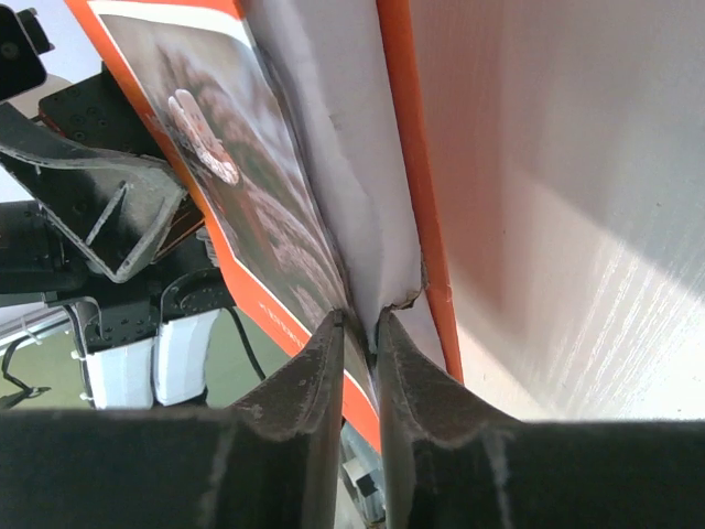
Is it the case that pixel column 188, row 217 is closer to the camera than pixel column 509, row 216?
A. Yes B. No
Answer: B
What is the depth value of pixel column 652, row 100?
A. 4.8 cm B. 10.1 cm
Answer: B
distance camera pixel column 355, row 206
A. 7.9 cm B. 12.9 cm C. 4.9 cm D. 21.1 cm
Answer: B
